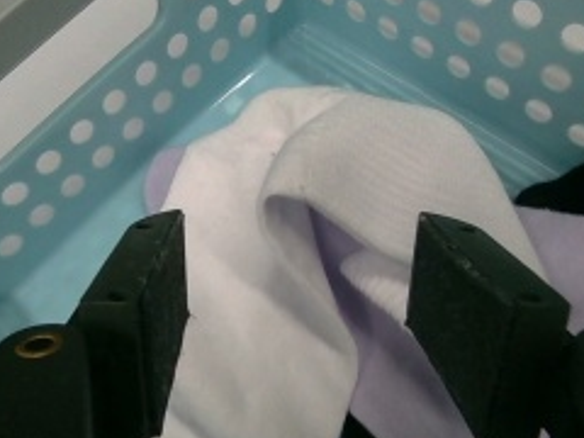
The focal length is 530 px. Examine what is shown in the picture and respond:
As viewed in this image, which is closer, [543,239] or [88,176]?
[543,239]

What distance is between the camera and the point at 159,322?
8.2cm

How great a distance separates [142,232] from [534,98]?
132 mm

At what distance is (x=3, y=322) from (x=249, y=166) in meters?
0.106

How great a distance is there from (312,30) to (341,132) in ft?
0.275

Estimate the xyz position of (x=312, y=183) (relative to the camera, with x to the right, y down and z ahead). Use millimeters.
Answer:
(5, -9, 142)

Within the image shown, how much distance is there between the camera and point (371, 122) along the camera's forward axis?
15.9cm

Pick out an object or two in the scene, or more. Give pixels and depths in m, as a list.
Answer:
- white ribbed sock (290, 246): 0.152 m

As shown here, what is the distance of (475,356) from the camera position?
8.0 cm

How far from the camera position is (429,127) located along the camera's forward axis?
162 mm

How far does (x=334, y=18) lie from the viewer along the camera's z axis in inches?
8.23

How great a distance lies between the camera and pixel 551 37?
15.1 centimetres

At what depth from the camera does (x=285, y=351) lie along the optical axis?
156mm

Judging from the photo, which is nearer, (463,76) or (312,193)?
(312,193)

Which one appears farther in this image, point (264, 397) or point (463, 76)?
point (463, 76)

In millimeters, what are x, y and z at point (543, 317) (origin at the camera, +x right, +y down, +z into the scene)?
(33, 13, 72)

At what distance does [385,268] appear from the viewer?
151mm

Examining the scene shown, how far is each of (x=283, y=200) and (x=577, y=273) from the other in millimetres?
76
